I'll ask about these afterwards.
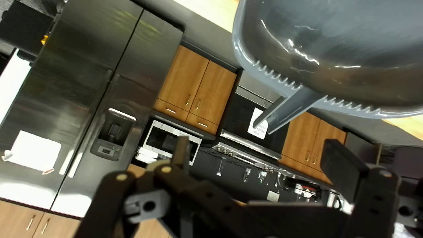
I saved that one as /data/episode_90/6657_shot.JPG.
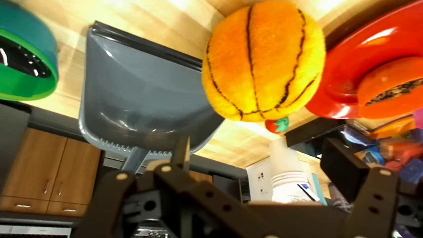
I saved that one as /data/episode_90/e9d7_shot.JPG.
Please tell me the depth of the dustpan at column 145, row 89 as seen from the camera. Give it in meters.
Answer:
0.37 meters
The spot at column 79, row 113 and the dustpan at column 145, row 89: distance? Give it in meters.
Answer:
0.10 meters
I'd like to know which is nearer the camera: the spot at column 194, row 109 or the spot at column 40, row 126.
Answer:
The spot at column 194, row 109
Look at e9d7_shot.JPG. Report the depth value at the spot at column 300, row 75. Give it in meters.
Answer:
0.22 meters
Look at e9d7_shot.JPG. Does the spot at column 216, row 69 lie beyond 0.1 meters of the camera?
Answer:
Yes
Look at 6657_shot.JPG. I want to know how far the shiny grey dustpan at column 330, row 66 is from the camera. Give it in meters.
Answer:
0.26 meters
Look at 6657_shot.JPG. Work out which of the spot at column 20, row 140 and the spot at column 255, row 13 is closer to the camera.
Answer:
The spot at column 255, row 13
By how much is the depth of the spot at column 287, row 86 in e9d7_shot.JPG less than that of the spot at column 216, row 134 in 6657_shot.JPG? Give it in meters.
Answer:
2.06 meters
